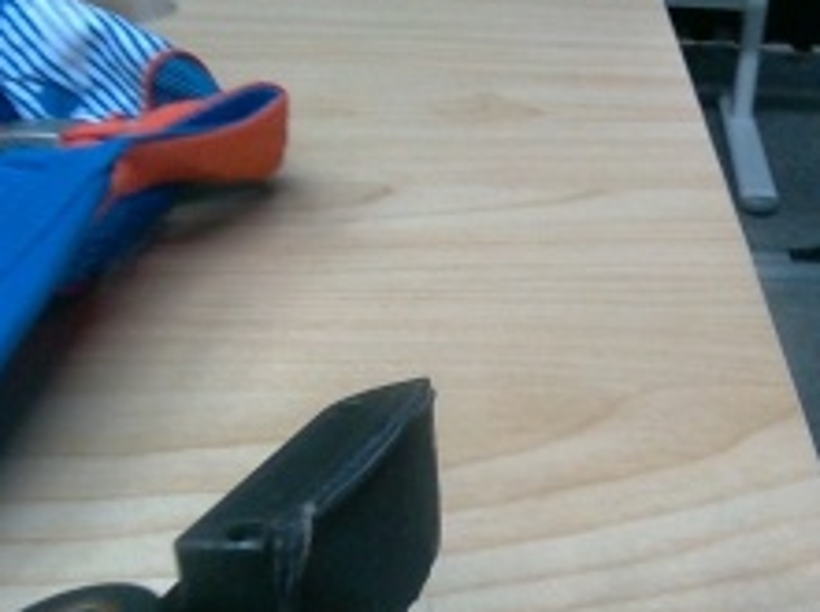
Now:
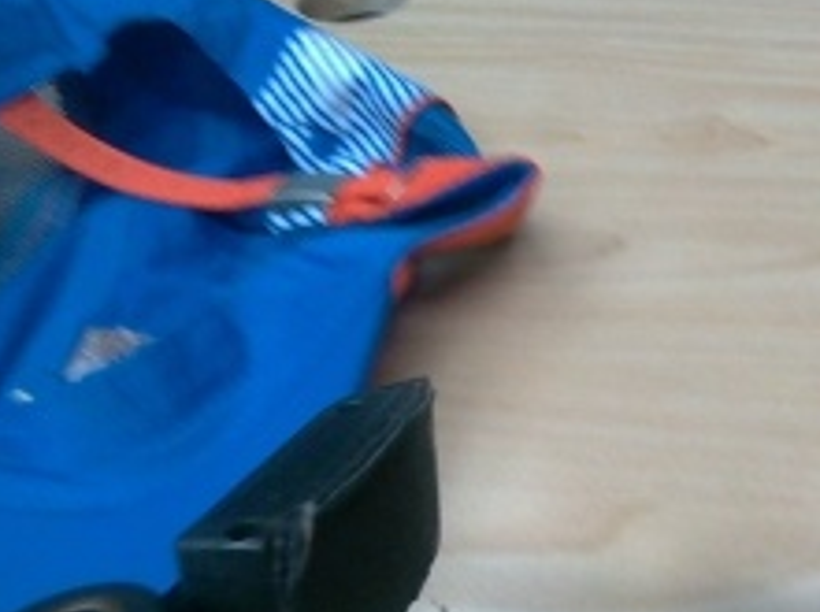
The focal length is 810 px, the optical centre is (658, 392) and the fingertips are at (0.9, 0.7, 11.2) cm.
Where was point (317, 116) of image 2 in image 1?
[48, 70]
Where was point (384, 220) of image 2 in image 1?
[110, 142]
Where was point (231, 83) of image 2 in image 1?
out of view
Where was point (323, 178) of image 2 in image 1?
[51, 123]
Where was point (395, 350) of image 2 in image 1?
[137, 281]
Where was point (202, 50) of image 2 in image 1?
out of view
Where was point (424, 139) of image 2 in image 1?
[170, 90]
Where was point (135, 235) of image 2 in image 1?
out of view
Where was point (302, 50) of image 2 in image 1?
[29, 2]
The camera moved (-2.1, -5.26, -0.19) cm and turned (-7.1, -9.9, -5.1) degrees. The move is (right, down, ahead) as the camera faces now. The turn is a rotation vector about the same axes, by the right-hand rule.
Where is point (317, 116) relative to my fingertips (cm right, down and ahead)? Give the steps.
Match in image 1: (48, 70)
Lens distortion: small
Corrected for the turn = (48, 70) rotated by (7.1, 9.9, 5.1) degrees = (248, -57)
Shift in y = -57 - 116 = -173 px
Pixels from centre = -57 - 392 = -449 px
Depth = (focal length * move down - pixels from centre * move ahead) / shift = (810 * (-5.26) - (-449) * (-0.19)) / (-173) = (-4260.6 - 85.31) / (-173) = -4345.91 / (-173) = 25.1 cm
Right of the camera = (x - centre x) * depth / focal length = (317 - 658) * 25.1 / 810 = -10.6 cm
Down from the camera = (y - centre y) * depth / focal length = (116 - 392) * 25.1 / 810 = -8.6 cm
From the fingertips = (right, down, depth) - fingertips = (-10.6, -8.6, 25.1) - (0.9, 0.7, 11.2) = (-11.5, -9.3, 13.9) cm
If I closed now, would that point be between the fingertips? no
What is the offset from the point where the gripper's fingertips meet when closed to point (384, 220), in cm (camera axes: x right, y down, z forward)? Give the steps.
Match in image 1: (110, 142)
Lens distortion: small
Corrected for the turn = (110, 142) rotated by (7.1, 9.9, 5.1) degrees = (301, 16)
Shift in y = 16 - 220 = -204 px
Pixels from centre = 16 - 392 = -376 px
Depth = (focal length * move down - pixels from centre * move ahead) / shift = (810 * (-5.26) - (-376) * (-0.19)) / (-204) = (-4260.6 - 71.44) / (-204) = -4332.04 / (-204) = 21.2 cm
Right of the camera = (x - centre x) * depth / focal length = (384 - 658) * 21.2 / 810 = -7.2 cm
Down from the camera = (y - centre y) * depth / focal length = (220 - 392) * 21.2 / 810 = -4.5 cm
From the fingertips = (right, down, depth) - fingertips = (-7.2, -4.5, 21.2) - (0.9, 0.7, 11.2) = (-8.1, -5.2, 10.0) cm
If I closed now, would that point be between the fingertips? no
